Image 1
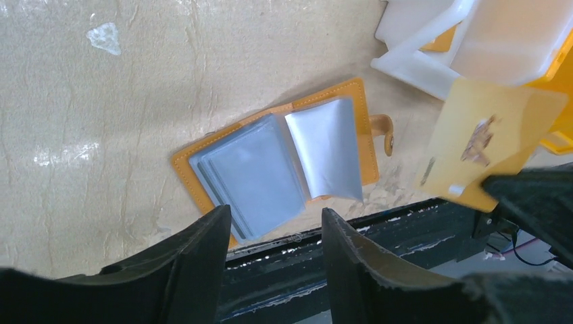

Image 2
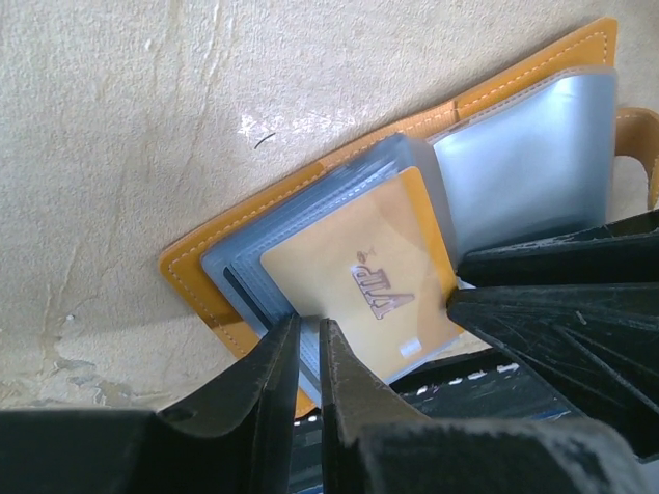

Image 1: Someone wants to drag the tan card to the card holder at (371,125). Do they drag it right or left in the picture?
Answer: left
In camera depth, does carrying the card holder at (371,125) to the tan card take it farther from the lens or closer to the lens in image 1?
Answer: closer
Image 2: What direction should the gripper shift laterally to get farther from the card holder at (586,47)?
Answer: left
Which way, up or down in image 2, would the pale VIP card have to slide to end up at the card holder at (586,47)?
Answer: up
